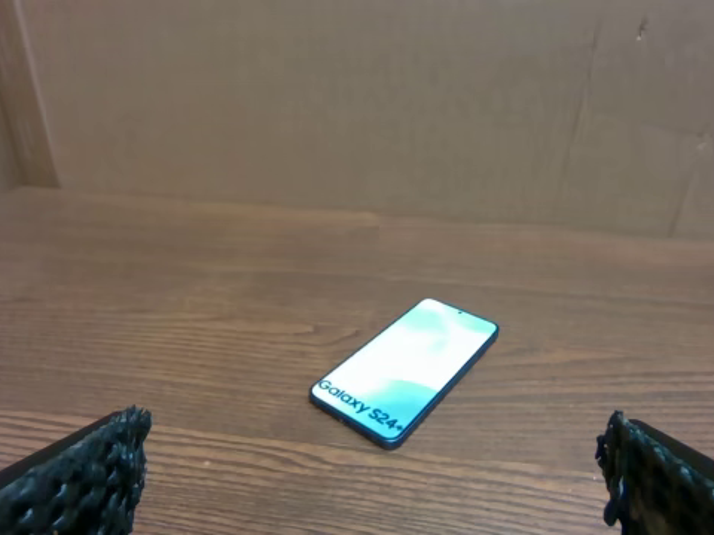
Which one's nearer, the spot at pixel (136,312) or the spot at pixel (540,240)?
the spot at pixel (136,312)
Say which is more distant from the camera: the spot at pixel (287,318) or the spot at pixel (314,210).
the spot at pixel (314,210)
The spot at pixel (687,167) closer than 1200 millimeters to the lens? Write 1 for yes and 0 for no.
1
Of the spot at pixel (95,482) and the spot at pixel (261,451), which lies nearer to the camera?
the spot at pixel (95,482)
